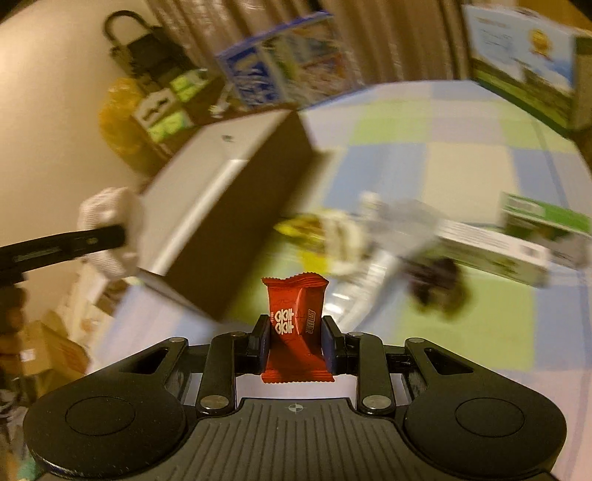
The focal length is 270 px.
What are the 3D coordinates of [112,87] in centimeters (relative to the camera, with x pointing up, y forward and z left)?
(103.5, 118.0, 113.1)

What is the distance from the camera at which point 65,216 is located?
47.88 inches

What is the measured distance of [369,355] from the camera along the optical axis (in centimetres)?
8.1

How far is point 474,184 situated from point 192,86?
1.511 meters

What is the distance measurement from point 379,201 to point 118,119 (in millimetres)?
1581

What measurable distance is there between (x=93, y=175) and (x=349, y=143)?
5.330ft

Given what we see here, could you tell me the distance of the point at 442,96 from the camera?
460 millimetres

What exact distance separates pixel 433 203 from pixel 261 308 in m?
0.259

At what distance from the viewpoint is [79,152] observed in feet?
3.934

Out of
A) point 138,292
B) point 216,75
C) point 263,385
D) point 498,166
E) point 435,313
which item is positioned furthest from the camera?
point 216,75

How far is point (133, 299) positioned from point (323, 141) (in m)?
0.475

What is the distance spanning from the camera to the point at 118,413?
45 millimetres

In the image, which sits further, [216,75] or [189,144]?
[216,75]

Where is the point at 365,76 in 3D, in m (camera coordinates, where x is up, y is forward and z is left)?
(0.439, 0.562, -0.171)

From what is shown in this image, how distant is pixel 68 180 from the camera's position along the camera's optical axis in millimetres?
1187

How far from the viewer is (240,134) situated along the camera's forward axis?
0.512 meters

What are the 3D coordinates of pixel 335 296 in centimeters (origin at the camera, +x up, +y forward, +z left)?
(-4.5, 30.1, -4.3)

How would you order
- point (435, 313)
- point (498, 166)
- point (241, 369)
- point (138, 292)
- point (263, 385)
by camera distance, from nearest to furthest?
point (241, 369), point (435, 313), point (263, 385), point (498, 166), point (138, 292)

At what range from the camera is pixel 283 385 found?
0.865 feet

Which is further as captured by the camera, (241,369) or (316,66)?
(316,66)

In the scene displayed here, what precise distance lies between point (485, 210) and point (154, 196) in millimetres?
538

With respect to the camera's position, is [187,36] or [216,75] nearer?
[216,75]

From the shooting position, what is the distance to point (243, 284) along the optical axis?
368mm
